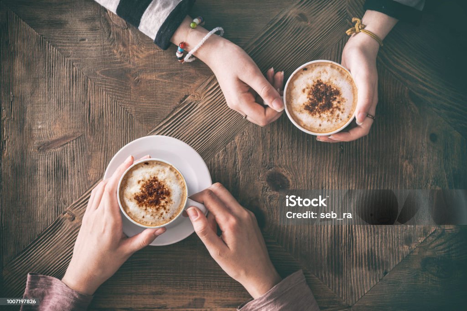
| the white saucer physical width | 0.147 metres |
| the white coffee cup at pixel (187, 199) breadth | 0.092 metres |
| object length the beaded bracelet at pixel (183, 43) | 0.067 metres |
